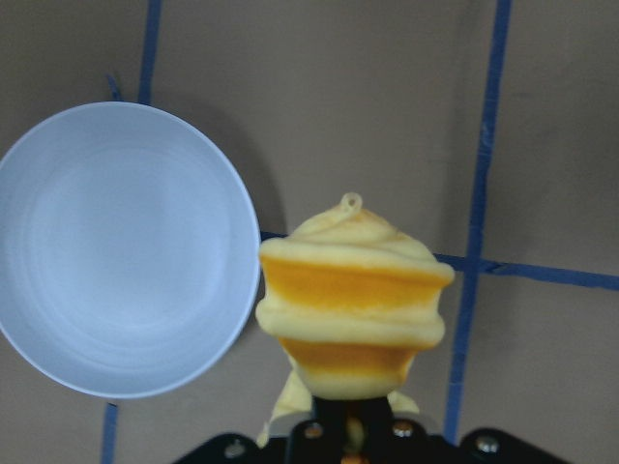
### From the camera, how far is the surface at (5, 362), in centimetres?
Roughly 34.5 centimetres from the viewpoint.

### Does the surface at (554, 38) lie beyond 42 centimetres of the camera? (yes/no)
no

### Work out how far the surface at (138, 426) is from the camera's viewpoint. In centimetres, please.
It's about 33.7 centimetres away.

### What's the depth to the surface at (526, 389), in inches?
The surface at (526, 389) sits about 12.4 inches away.

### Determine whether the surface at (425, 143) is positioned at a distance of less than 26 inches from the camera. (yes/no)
yes

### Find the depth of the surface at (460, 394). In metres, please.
The depth is 0.317 metres.

